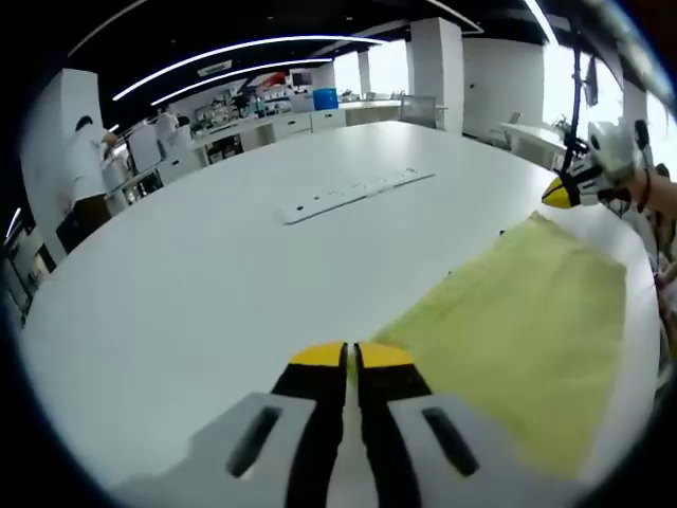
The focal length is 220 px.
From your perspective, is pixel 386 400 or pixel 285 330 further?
pixel 285 330

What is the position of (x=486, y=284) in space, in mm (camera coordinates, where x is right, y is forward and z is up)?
(130, 181, -34)

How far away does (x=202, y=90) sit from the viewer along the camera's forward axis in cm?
388.6

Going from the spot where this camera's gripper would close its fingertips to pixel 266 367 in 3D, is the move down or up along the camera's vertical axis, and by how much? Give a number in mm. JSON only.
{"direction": "down", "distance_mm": 40}

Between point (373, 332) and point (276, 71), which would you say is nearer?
point (373, 332)

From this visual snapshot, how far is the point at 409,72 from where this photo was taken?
3.915 meters

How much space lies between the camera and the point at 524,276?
17.9cm

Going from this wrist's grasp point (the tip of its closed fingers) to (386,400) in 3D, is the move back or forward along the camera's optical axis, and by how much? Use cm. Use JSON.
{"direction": "back", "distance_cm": 5.8}

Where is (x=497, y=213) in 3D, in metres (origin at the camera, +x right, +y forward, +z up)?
(0.226, 0.281, 0.054)

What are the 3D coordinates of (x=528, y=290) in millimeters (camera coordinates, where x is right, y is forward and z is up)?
(178, 165, -41)

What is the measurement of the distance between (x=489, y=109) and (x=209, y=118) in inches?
258.73

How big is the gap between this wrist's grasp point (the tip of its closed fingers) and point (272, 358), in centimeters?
7.1

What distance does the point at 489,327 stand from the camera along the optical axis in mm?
147

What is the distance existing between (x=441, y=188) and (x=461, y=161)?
0.665ft

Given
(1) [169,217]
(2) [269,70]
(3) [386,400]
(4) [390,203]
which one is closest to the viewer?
(3) [386,400]

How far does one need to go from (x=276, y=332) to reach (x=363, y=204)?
216 mm

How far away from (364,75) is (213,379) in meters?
6.943

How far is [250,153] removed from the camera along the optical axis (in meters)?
0.679

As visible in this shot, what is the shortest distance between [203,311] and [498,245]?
0.334 meters

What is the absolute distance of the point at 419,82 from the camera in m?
3.367

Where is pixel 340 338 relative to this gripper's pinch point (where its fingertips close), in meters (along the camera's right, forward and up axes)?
(-0.004, 0.038, -0.019)

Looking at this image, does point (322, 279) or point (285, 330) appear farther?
point (322, 279)

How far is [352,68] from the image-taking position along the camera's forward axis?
4.952 m

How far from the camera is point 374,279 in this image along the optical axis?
206 millimetres

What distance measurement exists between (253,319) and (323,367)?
0.116 meters

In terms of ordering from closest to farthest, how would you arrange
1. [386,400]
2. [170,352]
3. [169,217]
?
1. [386,400]
2. [170,352]
3. [169,217]

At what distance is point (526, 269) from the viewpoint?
7.30 inches
